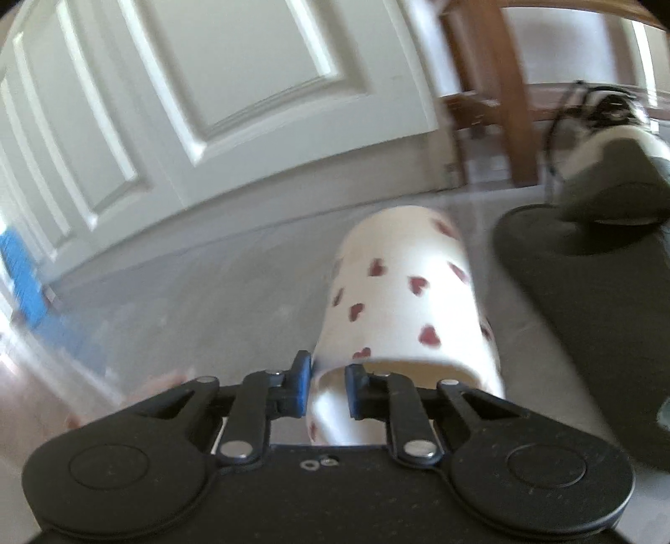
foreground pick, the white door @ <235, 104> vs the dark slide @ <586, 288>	the dark slide
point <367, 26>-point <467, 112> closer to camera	point <367, 26>
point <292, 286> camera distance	32.6 centimeters
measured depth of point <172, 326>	35.5 centimeters
